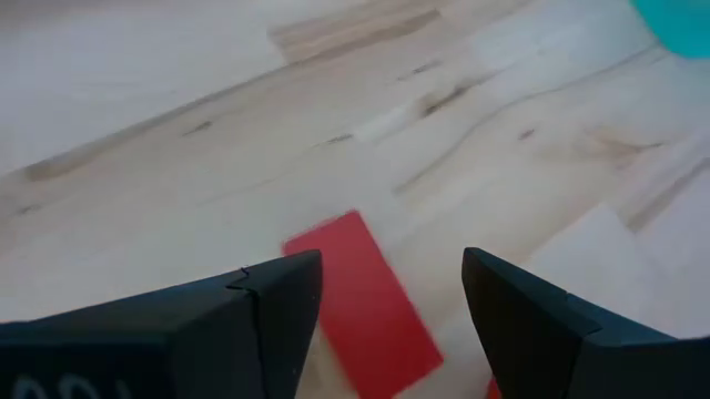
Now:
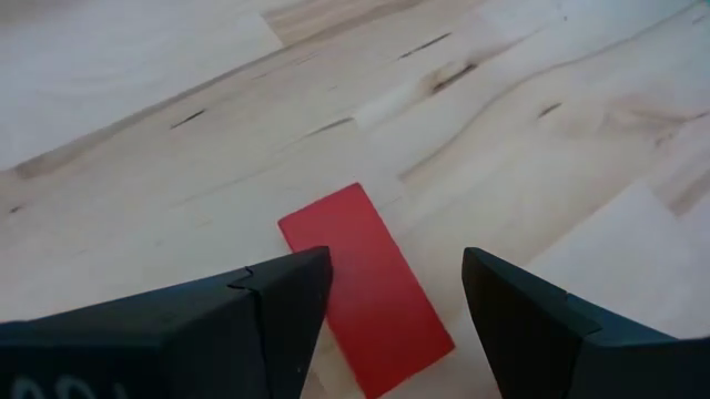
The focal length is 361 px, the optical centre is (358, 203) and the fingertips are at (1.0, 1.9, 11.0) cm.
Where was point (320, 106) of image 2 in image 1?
[322, 126]
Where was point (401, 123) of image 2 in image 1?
[395, 142]
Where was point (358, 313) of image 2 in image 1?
[353, 322]
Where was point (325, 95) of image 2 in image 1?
[328, 116]
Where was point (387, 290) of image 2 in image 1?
[378, 304]
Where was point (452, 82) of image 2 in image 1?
[443, 105]
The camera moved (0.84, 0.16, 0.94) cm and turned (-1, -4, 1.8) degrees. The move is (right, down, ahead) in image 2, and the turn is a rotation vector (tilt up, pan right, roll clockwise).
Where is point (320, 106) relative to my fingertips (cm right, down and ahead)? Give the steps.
In image 1: (322, 126)
Lens distortion: small
Without the rotation = (322, 126) rotated by (1, 4, -1.8) degrees = (345, 121)
Shift in x = 345 - 320 = 25 px
Pixels from centre = 345 - 358 = -13 px
Depth = (focal length * move right - pixels from centre * move ahead) / shift = (361 * 0.84 - (-13) * 0.94) / 25 = (303.24 - (-12.22)) / 25 = 315.46 / 25 = 12.6 cm
Right of the camera = (x - centre x) * depth / focal length = (320 - 358) * 12.6 / 361 = -1.3 cm
Down from the camera = (y - centre y) * depth / focal length = (106 - 203) * 12.6 / 361 = -3.4 cm
Offset = (right, down, depth) - fingertips = (-1.3, -3.4, 12.6) - (1.0, 1.9, 11.0) = (-2.3, -5.3, 1.6) cm
Between the fingers? no
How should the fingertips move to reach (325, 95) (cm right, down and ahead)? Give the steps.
In image 1: (328, 116)
Lens distortion: small
Without the rotation = (328, 116) rotated by (1, 4, -1.8) degrees = (350, 110)
Shift in x = 350 - 325 = 25 px
Pixels from centre = 350 - 358 = -8 px
Depth = (focal length * move right - pixels from centre * move ahead) / shift = (361 * 0.84 - (-8) * 0.94) / 25 = (303.24 - (-7.52)) / 25 = 310.76 / 25 = 12.4 cm
Right of the camera = (x - centre x) * depth / focal length = (325 - 358) * 12.4 / 361 = -1.1 cm
Down from the camera = (y - centre y) * depth / focal length = (95 - 203) * 12.4 / 361 = -3.7 cm
Offset = (right, down, depth) - fingertips = (-1.1, -3.7, 12.4) - (1.0, 1.9, 11.0) = (-2.1, -5.6, 1.4) cm
Between the fingers? no
